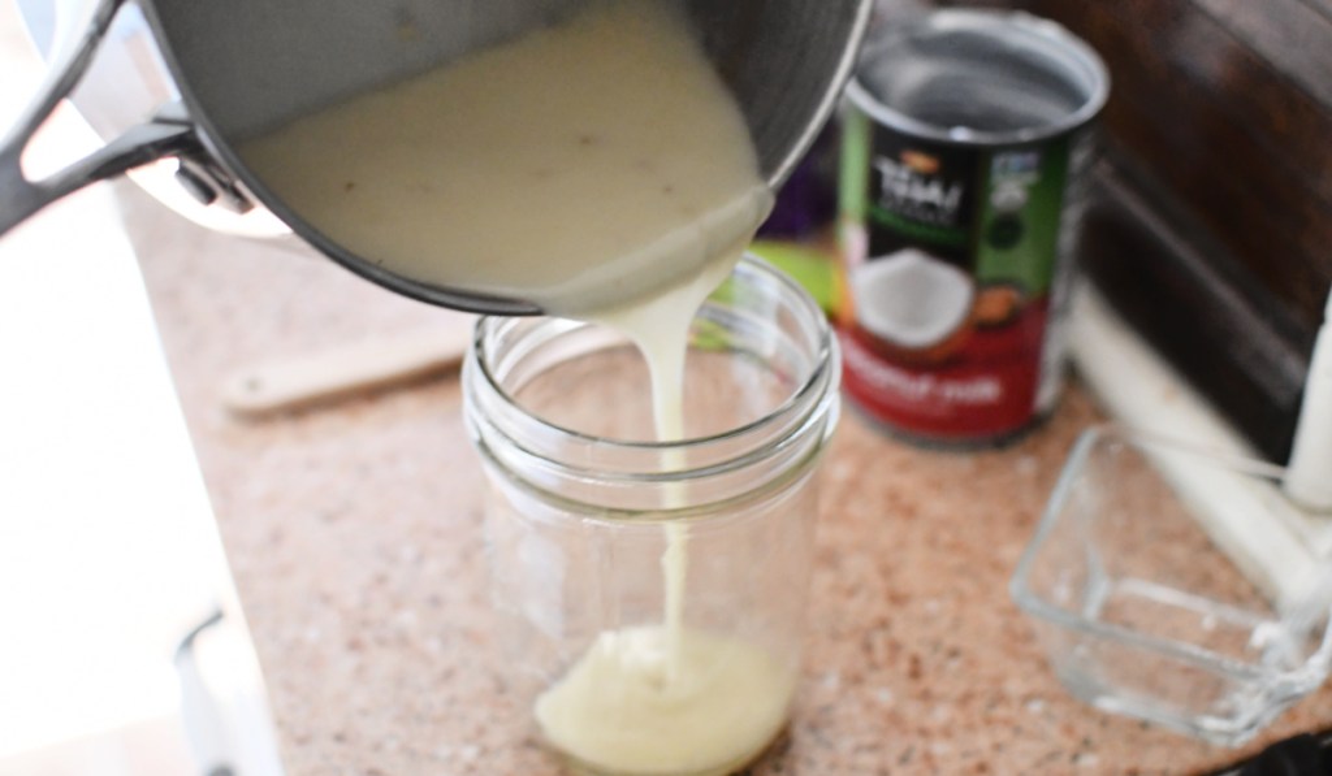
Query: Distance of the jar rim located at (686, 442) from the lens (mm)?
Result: 502 mm.
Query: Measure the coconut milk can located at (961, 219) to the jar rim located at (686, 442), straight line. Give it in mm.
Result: 128 mm.
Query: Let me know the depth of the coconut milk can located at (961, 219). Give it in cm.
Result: 58.8 cm.
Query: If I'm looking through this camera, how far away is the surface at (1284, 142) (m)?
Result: 0.567 m.
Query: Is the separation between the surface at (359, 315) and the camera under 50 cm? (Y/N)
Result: N.
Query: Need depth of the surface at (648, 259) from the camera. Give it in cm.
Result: 50.8 cm.
